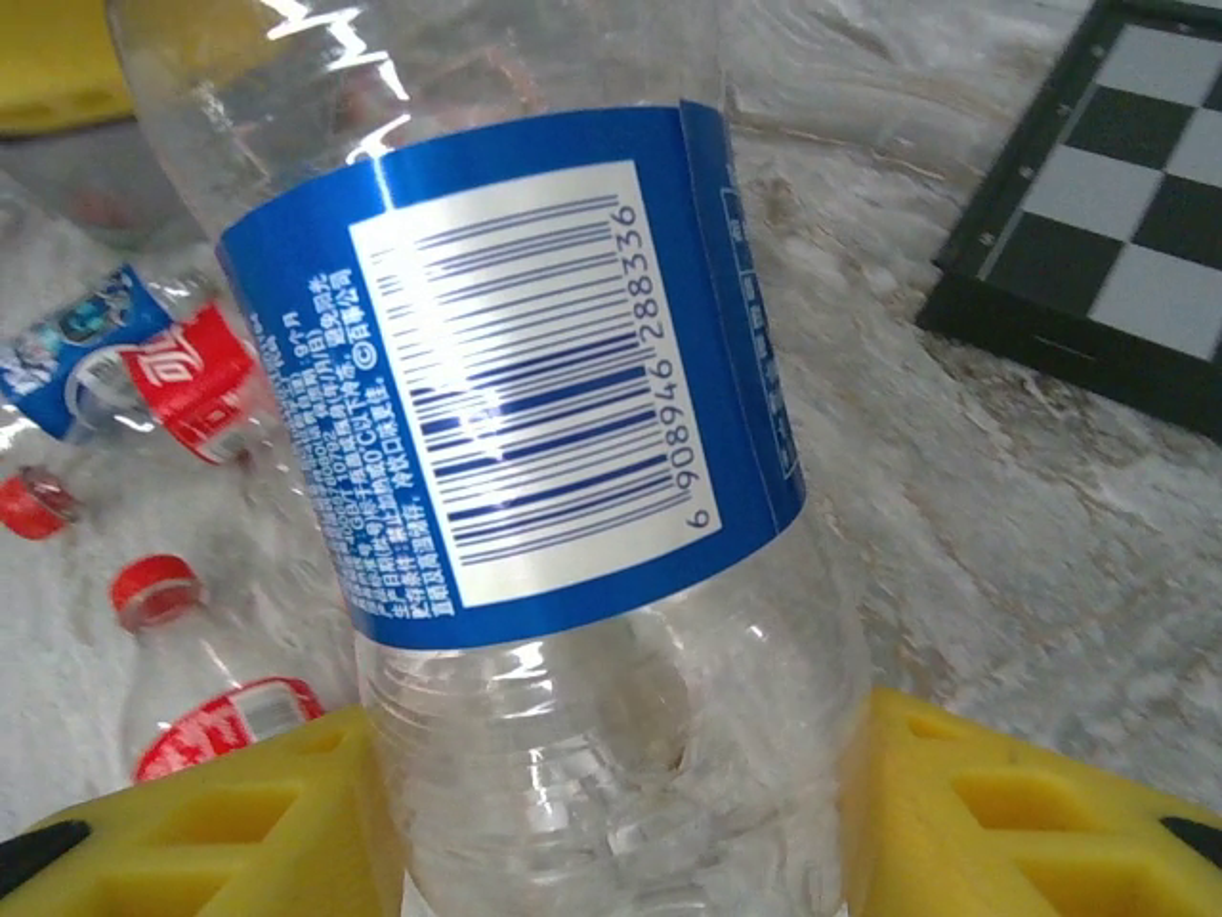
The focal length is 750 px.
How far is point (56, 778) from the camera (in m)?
0.305
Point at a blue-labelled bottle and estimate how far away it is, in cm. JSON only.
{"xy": [468, 205], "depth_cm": 5.8}
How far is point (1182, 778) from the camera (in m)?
0.238
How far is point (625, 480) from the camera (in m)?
0.063
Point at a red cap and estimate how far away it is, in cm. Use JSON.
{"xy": [159, 581], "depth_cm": 28.8}
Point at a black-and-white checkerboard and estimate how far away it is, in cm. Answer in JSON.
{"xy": [1079, 262], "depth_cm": 28.2}
